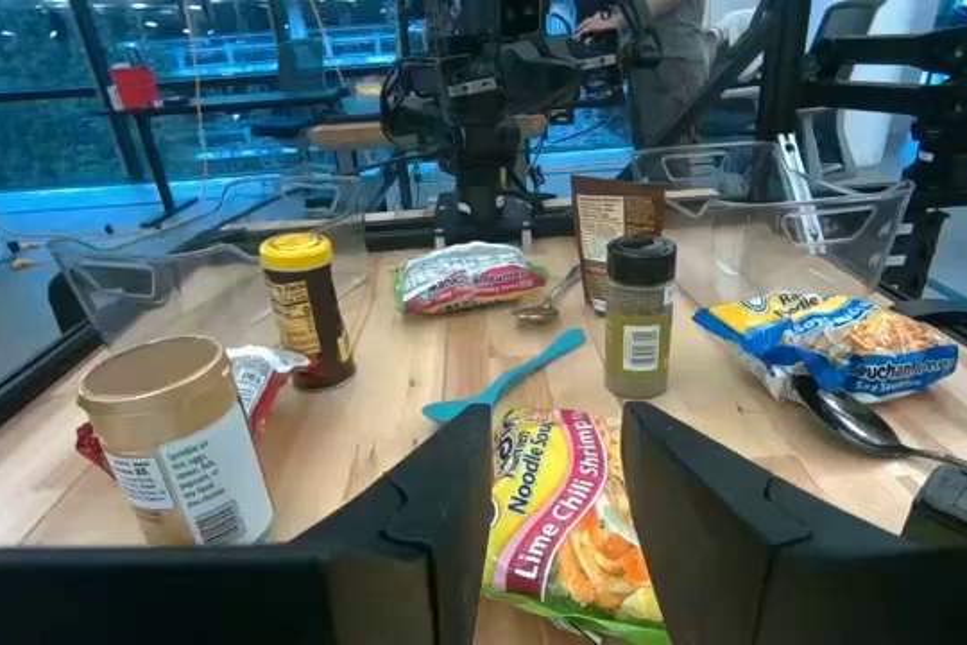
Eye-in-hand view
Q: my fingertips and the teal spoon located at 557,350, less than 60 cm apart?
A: yes
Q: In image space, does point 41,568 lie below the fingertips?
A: Yes.
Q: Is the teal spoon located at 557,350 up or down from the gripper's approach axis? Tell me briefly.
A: Move the gripper down.
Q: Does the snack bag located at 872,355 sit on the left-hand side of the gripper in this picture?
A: no
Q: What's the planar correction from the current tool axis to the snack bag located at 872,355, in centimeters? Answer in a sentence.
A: It's 21.4 cm to the right and 8.3 cm down in the gripper's frame.
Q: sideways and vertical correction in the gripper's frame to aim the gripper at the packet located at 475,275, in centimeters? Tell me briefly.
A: Shift 4.6 cm to the left and 8.2 cm down.
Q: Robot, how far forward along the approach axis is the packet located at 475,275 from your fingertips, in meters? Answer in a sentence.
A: The forward distance from the fingertips along the tool axis to the packet located at 475,275 is 0.426 m.
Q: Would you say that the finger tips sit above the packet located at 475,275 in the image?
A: No.
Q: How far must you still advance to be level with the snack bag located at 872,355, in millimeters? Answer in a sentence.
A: In the gripper's forward direction, the gap from the tips to the snack bag located at 872,355 measures 236 mm.
